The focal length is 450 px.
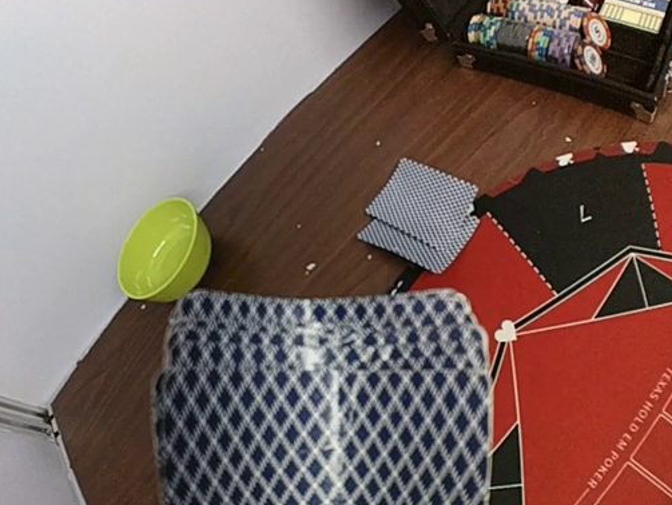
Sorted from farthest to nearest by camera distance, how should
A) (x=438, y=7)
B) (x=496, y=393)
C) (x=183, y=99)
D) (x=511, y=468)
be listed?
(x=183, y=99)
(x=438, y=7)
(x=496, y=393)
(x=511, y=468)

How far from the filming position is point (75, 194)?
40.9cm

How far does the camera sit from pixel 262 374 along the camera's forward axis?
5.9 centimetres

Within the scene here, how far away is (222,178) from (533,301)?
360 mm

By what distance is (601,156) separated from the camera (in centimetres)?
31.9

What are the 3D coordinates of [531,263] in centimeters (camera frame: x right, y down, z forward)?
(14.3, 0.7, 30.9)

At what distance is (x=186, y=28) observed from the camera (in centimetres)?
39.2

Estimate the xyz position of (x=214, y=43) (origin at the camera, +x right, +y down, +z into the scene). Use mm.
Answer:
(-124, -217, 419)

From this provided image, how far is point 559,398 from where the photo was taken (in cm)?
25.9

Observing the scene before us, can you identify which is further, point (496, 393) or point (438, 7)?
point (438, 7)

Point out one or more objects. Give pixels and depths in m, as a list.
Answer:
- green bowl (163, 249): 0.470 m

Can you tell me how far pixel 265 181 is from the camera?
0.47m

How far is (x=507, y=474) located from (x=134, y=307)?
0.42 meters

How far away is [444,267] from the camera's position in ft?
1.07

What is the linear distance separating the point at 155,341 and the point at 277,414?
42.7 centimetres

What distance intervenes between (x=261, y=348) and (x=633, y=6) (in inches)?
19.41

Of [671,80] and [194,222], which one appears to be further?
[194,222]

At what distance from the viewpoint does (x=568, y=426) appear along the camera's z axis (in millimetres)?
248
